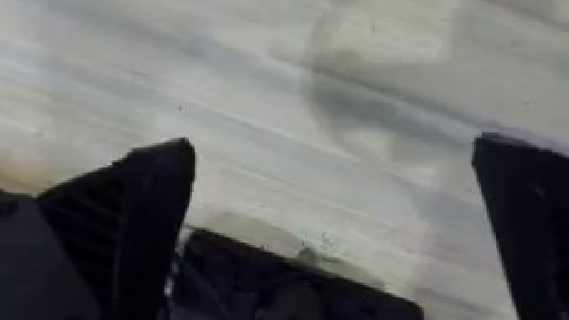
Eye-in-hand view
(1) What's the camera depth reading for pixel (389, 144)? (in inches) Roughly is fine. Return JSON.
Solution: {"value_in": 18}
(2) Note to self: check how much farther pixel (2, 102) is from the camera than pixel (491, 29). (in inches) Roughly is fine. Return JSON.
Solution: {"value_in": 3}
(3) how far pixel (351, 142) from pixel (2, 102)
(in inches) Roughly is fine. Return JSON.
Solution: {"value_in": 11}
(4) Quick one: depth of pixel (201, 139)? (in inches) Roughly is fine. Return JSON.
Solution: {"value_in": 19}
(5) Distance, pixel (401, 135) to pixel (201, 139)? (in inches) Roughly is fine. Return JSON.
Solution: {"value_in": 6}
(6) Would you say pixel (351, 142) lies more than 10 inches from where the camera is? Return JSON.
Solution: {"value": true}
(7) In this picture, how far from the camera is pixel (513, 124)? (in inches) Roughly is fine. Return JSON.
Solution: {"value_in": 17}
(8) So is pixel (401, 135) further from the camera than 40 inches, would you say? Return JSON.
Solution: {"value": false}
